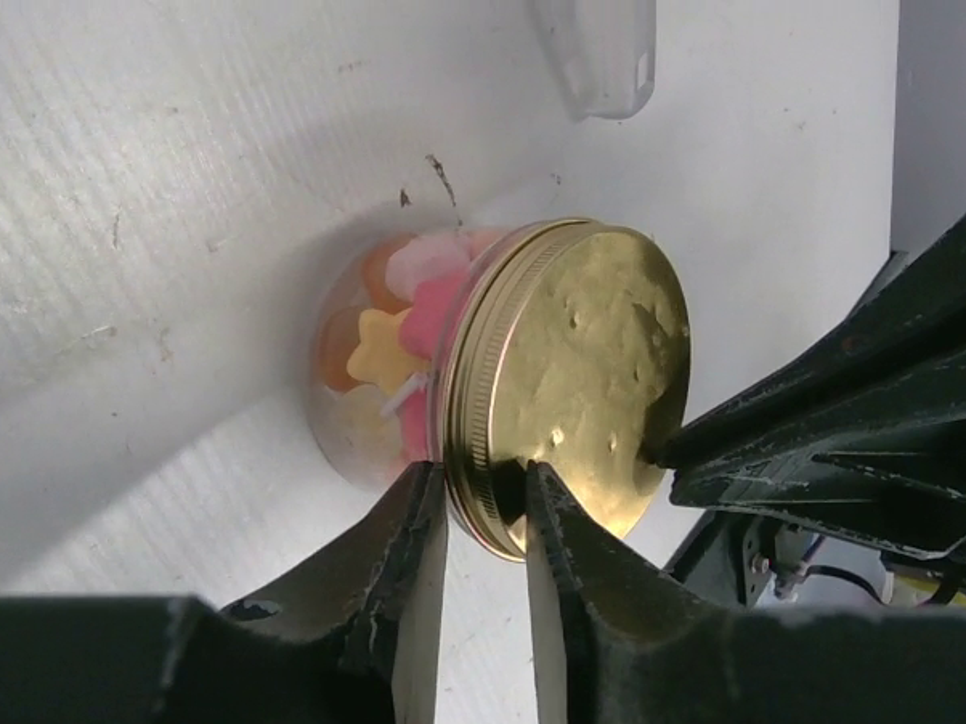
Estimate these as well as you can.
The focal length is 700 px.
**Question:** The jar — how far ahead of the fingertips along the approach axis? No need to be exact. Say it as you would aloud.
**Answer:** Ten millimetres.

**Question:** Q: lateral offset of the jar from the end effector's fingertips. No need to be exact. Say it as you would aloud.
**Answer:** Right: three millimetres.

